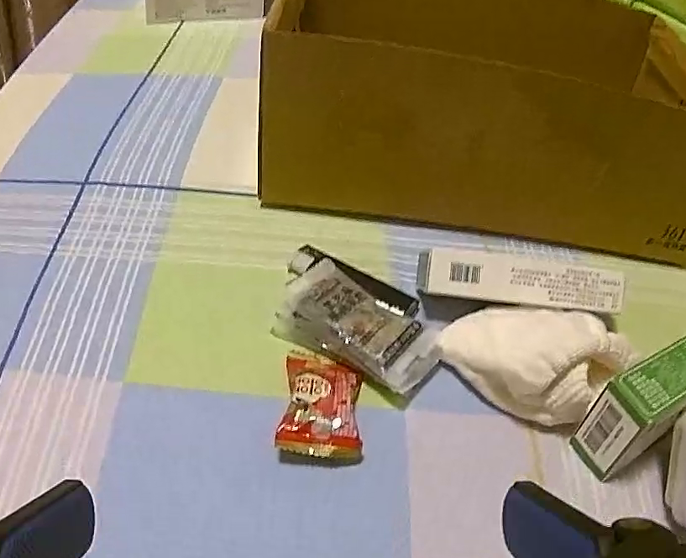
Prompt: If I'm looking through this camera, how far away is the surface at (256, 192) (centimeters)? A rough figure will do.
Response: Looks like 44 centimeters.

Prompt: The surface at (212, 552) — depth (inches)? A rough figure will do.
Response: 10 inches.

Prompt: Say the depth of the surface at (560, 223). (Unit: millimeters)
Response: Estimated at 424 millimeters.

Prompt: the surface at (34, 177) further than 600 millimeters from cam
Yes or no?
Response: No

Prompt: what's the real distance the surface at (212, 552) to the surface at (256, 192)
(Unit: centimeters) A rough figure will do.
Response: 26 centimeters

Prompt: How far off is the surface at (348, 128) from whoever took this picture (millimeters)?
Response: Somewhere near 383 millimeters.

